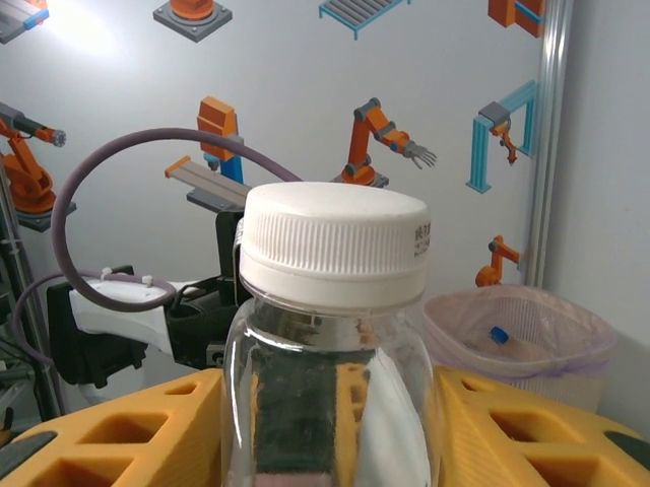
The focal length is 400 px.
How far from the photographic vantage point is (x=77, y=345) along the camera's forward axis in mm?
435

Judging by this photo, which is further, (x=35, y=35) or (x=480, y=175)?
(x=480, y=175)

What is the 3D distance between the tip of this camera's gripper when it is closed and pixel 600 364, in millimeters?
608

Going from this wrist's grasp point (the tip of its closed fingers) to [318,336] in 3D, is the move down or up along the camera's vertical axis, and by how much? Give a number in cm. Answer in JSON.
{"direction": "up", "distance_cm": 1.7}

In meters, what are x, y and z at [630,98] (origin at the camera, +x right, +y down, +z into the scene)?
(0.542, -0.257, 0.707)

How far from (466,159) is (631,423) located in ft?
1.97

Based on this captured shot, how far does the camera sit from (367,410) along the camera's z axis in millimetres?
70

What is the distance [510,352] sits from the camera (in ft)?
2.49

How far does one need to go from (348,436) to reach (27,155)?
77.2cm

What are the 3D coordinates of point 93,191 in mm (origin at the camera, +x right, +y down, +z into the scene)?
(-403, -89, 690)

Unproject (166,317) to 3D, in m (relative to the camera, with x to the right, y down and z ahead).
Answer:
(-0.131, 0.061, 0.327)

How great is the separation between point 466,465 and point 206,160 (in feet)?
2.34

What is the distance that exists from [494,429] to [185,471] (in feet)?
0.17

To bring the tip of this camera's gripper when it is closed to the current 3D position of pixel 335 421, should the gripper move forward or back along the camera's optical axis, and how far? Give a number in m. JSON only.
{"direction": "back", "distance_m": 0.025}

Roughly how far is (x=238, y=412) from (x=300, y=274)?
29 millimetres

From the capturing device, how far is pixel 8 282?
0.64 m

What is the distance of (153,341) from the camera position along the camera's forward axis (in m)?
0.35

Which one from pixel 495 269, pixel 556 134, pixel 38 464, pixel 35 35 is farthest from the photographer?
pixel 495 269

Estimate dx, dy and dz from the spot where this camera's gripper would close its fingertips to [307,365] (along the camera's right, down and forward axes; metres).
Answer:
(-0.004, -0.012, -0.021)

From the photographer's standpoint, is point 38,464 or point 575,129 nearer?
point 38,464

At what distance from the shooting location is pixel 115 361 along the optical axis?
1.561 feet

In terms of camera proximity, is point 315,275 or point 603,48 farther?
point 603,48

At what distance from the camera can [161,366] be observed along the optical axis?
796 mm

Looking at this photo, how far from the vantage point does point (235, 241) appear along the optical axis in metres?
0.28

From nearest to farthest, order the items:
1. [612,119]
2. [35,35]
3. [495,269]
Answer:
[35,35], [612,119], [495,269]

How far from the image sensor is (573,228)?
857 mm

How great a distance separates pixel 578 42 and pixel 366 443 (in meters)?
0.98
